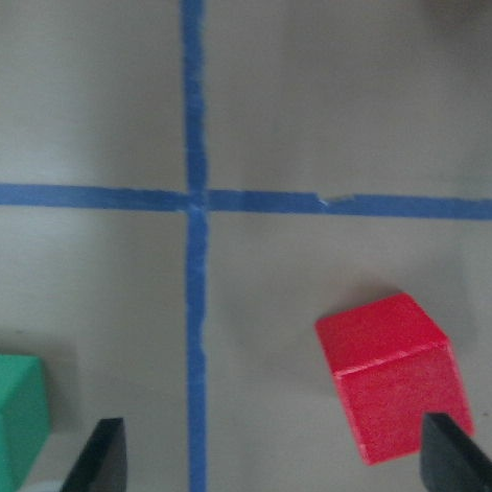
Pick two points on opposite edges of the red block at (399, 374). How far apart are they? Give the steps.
Physical span ≈ 4.8 cm
Endpoints: (340, 394), (454, 357)
Span in pixels = √((454 − 340)² + (394 − 357)²) = 120 px
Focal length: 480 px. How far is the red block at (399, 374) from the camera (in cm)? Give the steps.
Distance = focal length × physical span / span in pixels = 480 × 4.8 / 120 = 19.2 cm
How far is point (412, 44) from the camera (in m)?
0.200
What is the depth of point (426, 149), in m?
0.214
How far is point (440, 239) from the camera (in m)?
0.227
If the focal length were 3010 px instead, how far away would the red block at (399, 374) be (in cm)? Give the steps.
Distance = focal length × physical span / span in pixels = 3010 × 4.8 / 120 = 120.4 cm
